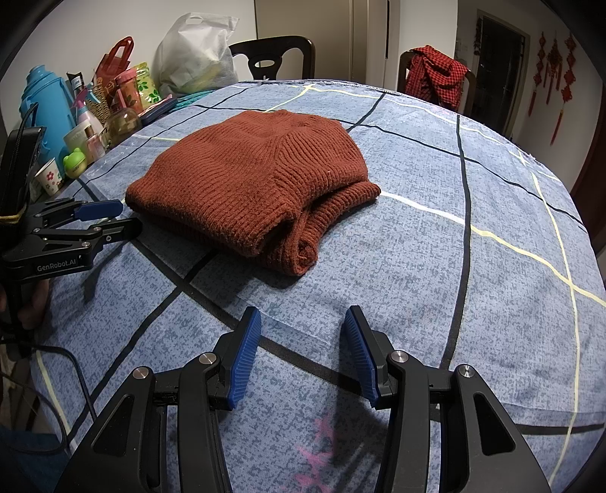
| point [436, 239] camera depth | 158 mm |
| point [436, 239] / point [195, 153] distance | 212 mm |
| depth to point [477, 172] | 224 mm |
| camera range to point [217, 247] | 153 mm |
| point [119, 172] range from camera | 263 mm |
